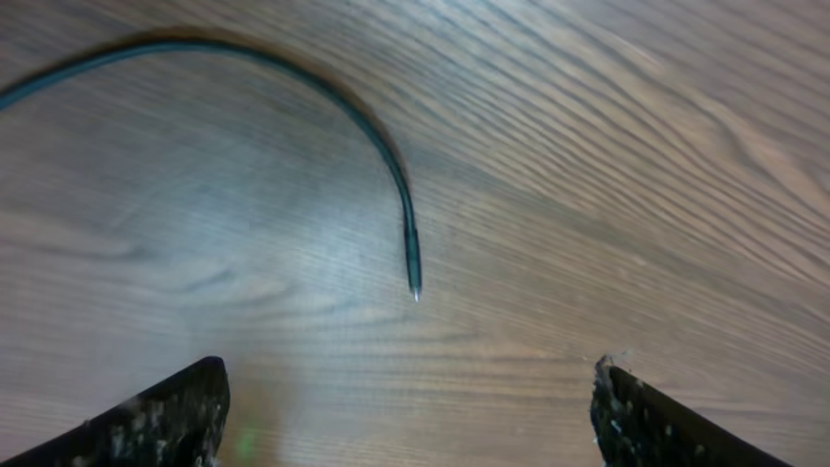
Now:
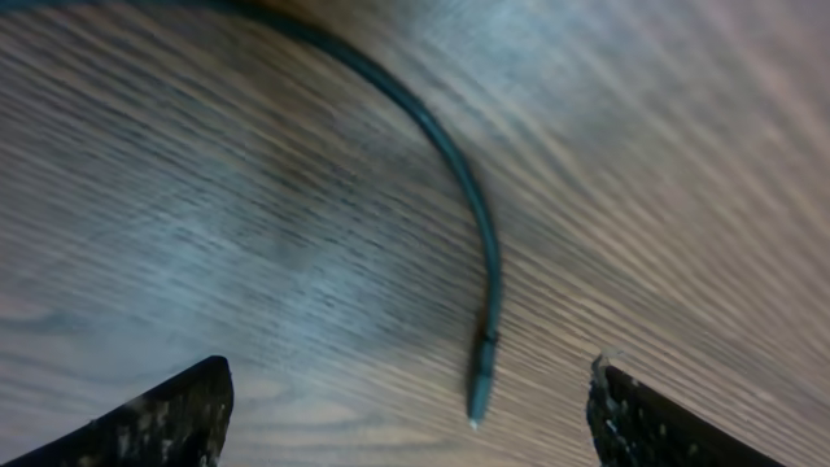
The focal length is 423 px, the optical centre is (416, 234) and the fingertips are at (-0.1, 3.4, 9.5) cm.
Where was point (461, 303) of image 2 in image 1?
[390, 214]
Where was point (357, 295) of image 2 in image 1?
[318, 215]
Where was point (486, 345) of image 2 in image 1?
[409, 239]
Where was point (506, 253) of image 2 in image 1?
[411, 175]
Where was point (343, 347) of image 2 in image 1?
[317, 253]
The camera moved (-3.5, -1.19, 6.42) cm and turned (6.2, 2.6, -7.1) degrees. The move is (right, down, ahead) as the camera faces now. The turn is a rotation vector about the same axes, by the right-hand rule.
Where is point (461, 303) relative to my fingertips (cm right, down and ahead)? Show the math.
Match in image 1: (390, 214)
Lens distortion: small
Without the rotation = (390, 214) rotated by (-6.2, -2.6, 7.1) degrees = (371, 255)
Disparity in x = 371 - 461 = -90 px
Pixels from centre = 371 - 416 = -45 px
Depth = (focal length * move right - pixels from centre * move ahead) / disparity = (423 * (-3.5) - (-45) * 6.42) / (-90) = (-1480.5 - (-288.9)) / (-90) = -1191.6 / (-90) = 13.2 cm
Right of the camera = (x - centre x) * depth / focal length = (461 - 416) * 13.2 / 423 = 1.4 cm
Down from the camera = (y - centre y) * depth / focal length = (303 - 234) * 13.2 / 423 = 2.2 cm
Offset = (right, down, depth) - fingertips = (1.4, 2.2, 13.2) - (-0.1, 3.4, 9.5) = (1.5, -1.2, 3.7) cm
Between the fingers? no
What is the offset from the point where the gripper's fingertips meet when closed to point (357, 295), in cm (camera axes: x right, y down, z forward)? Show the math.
Match in image 1: (318, 215)
Lens distortion: small
Without the rotation = (318, 215) rotated by (-6.2, -2.6, 7.1) degrees = (298, 247)
Disparity in x = 298 - 357 = -59 px
Pixels from centre = 298 - 416 = -118 px
Depth = (focal length * move right - pixels from centre * move ahead) / disparity = (423 * (-3.5) - (-118) * 6.42) / (-59) = (-1480.5 - (-757.56)) / (-59) = -722.94 / (-59) = 12.3 cm
Right of the camera = (x - centre x) * depth / focal length = (357 - 416) * 12.3 / 423 = -1.7 cm
Down from the camera = (y - centre y) * depth / focal length = (295 - 234) * 12.3 / 423 = 1.8 cm
Offset = (right, down, depth) - fingertips = (-1.7, 1.8, 12.3) - (-0.1, 3.4, 9.5) = (-1.6, -1.6, 2.8) cm
Between the fingers? no
